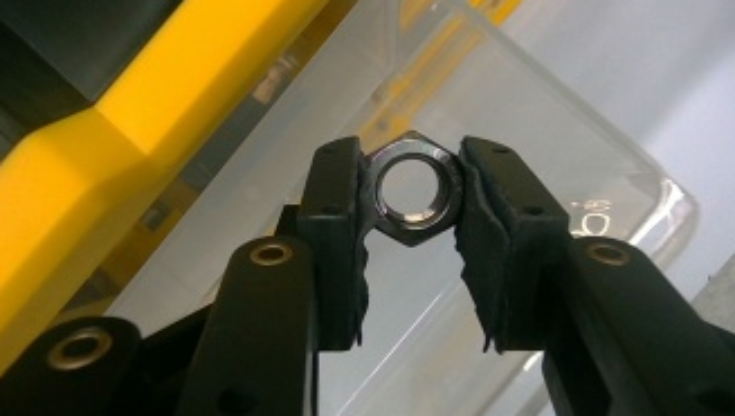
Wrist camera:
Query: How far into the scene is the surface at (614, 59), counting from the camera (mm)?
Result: Looking through the camera, the surface at (614, 59) is about 377 millimetres away.
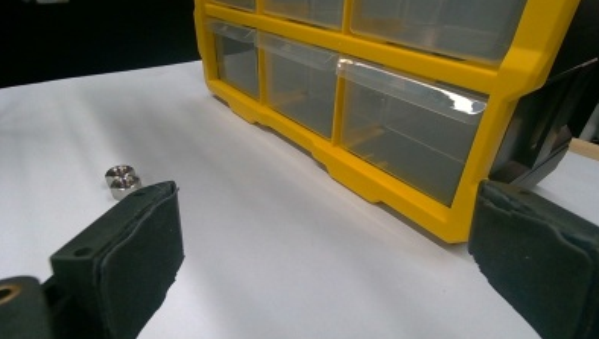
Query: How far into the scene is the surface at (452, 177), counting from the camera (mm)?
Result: Looking through the camera, the surface at (452, 177) is about 218 millimetres away.
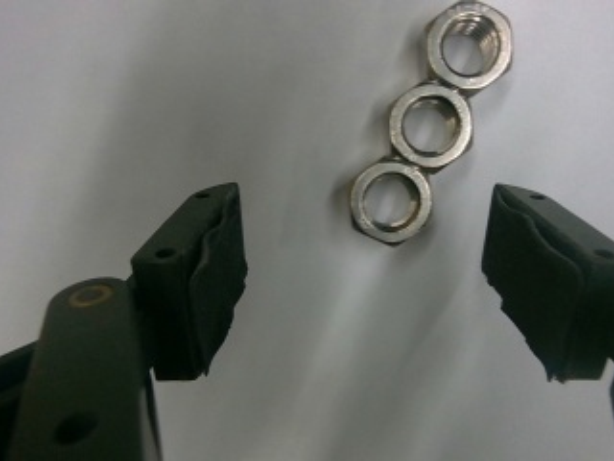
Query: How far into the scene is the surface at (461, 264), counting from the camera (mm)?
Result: Looking through the camera, the surface at (461, 264) is about 117 millimetres away.
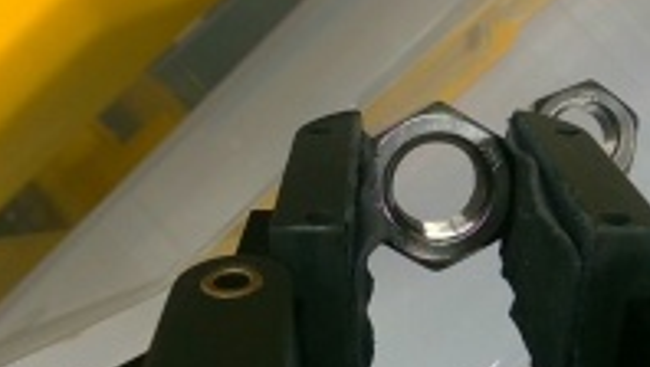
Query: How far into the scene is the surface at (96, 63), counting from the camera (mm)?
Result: Looking through the camera, the surface at (96, 63) is about 70 millimetres away.
